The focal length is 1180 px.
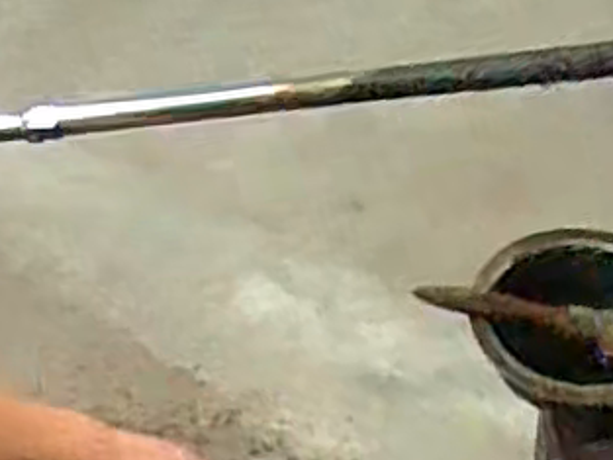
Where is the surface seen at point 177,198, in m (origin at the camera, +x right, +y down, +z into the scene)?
(-0.204, -0.049, 1.871)

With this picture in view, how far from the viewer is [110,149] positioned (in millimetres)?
1864

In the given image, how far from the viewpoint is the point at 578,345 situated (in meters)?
0.728

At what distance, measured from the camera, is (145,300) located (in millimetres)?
1886

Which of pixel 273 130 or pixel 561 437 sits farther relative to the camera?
pixel 273 130

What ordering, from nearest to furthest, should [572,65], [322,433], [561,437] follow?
1. [572,65]
2. [561,437]
3. [322,433]

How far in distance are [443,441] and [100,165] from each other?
702mm

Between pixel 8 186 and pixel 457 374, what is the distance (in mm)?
779

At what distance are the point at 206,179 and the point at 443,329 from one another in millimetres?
435

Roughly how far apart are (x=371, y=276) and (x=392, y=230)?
80 mm

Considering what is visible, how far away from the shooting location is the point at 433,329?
1.760 m

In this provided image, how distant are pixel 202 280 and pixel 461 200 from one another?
431 millimetres

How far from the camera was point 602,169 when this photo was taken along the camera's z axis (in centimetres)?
163.4

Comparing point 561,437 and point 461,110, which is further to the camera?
point 461,110

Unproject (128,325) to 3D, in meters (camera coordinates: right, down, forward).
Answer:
(-0.285, 0.153, 1.882)

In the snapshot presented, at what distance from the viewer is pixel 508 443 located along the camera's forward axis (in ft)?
5.043

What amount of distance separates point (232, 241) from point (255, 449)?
37.7cm

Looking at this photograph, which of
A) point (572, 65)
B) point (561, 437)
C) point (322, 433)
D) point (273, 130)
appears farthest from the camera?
point (273, 130)

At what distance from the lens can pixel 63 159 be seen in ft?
6.197

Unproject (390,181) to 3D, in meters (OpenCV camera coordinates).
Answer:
(0.124, -0.072, 1.766)

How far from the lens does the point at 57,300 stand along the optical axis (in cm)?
189.8

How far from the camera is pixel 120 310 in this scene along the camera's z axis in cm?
188.1

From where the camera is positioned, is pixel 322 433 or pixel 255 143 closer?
pixel 322 433
